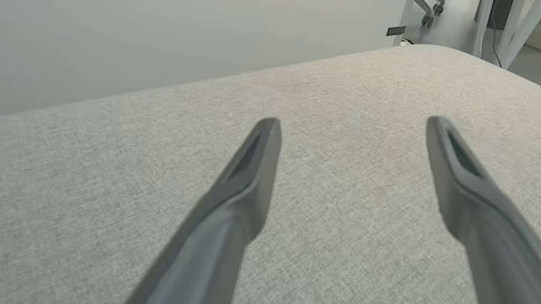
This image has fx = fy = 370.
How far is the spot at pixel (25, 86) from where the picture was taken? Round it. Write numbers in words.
Nineteen inches

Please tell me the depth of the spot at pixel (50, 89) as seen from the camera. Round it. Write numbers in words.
Twenty inches

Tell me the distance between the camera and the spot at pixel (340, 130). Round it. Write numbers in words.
Twelve inches

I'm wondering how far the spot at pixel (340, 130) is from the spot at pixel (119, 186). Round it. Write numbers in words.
Six inches

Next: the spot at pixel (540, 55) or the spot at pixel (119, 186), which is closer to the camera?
The spot at pixel (119, 186)

